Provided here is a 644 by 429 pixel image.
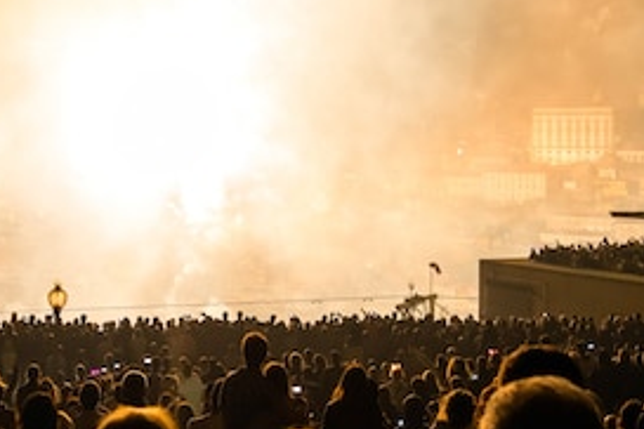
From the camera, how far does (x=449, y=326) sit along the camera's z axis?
1076 inches

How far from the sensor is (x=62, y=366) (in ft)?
69.9

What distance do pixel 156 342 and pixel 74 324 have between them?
2720mm

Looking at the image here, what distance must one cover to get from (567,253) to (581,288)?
702cm

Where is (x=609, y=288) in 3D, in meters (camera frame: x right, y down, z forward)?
(12.94, 3.32, 47.20)

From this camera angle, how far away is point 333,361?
18252mm

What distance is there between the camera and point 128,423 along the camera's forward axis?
141 inches

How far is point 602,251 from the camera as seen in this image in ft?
177

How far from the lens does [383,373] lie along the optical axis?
22.4 m

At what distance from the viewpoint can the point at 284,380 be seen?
8600 mm

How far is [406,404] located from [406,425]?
0.50 m

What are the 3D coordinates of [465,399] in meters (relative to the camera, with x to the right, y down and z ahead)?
(0.99, 1.30, 7.22)

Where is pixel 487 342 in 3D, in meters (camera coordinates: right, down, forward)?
(4.05, 3.19, 25.52)

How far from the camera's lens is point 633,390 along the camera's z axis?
17.2 metres

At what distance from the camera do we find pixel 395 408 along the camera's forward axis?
14342 mm

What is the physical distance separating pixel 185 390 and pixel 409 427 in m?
5.61

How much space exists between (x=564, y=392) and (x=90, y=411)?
7.82 meters

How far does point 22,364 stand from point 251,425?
15.5 m
